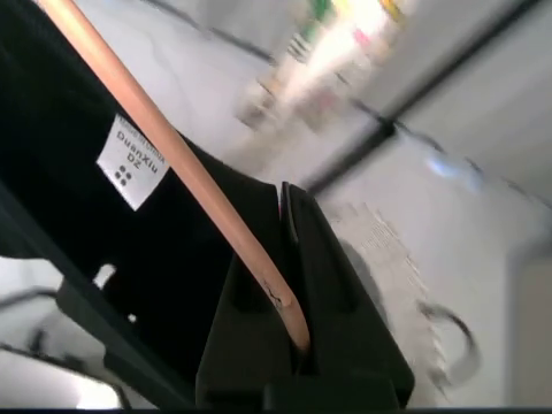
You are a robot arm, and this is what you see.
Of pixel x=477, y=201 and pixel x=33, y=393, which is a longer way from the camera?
pixel x=477, y=201
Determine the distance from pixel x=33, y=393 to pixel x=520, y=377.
1.44 m
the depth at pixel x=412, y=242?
1.37 m
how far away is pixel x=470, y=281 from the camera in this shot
1.39 m
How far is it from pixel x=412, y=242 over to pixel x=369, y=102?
0.53 m
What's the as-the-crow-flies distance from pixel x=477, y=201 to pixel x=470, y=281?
0.33 m
